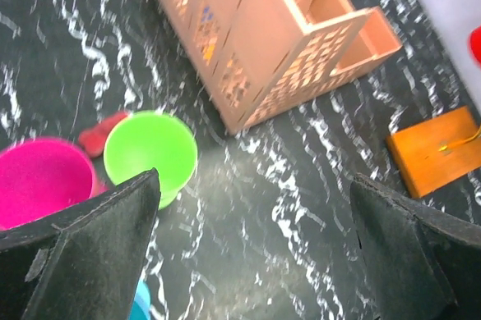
If a spotlight crossed the photo starting at the left edge, would it light the magenta cup @ x=48, y=175 before or after lighting the centre? Before.
After a horizontal flip of the picture, would the magenta cup @ x=48, y=175 sit further to the right or left than the green cup @ x=150, y=139? Right.
If this photo were flipped horizontally, would the green cup @ x=150, y=139 appear on the left or right side of the gripper? Right.
